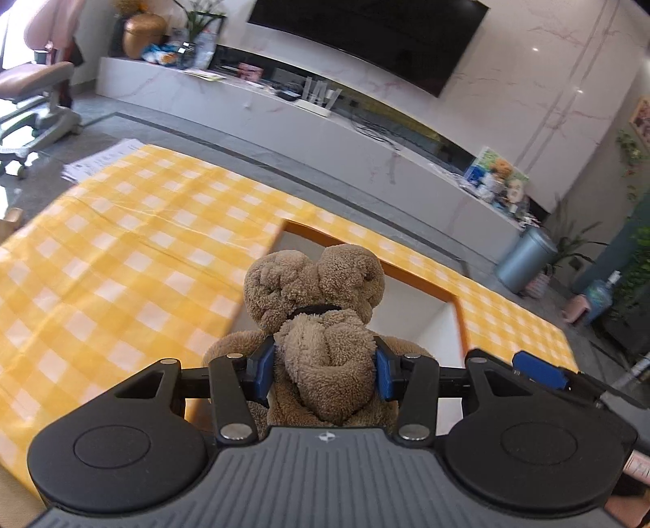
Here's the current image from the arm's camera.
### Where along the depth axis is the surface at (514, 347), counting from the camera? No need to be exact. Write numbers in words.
fifty-one centimetres

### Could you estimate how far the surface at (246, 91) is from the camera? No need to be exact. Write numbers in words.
one hundred forty centimetres

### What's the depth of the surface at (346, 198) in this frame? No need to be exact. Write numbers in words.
one hundred fifty-three centimetres

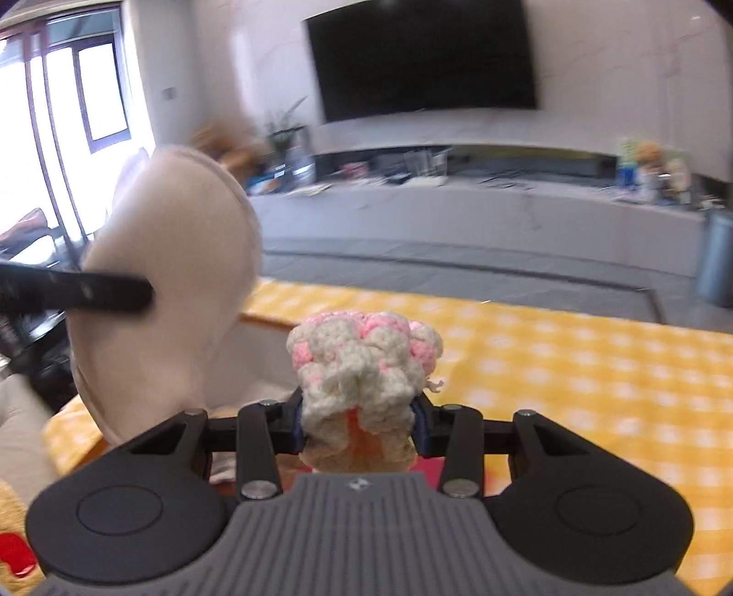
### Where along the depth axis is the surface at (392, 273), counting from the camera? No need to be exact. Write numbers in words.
one hundred fifty-one centimetres

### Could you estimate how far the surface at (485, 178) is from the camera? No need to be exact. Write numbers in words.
one hundred fifty-four centimetres

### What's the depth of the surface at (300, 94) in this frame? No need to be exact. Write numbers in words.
one hundred seventy-six centimetres

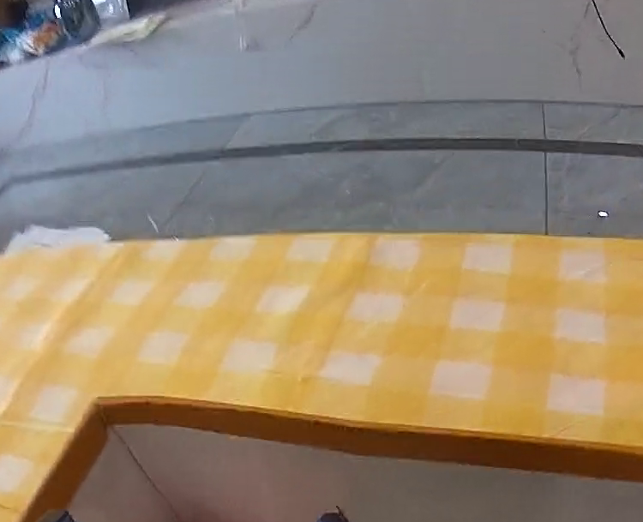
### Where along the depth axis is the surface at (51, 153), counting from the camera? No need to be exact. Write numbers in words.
one hundred eighty-nine centimetres

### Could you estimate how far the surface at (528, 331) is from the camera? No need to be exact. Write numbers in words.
thirty-five centimetres

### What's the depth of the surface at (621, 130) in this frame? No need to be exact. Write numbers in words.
one hundred twenty-seven centimetres

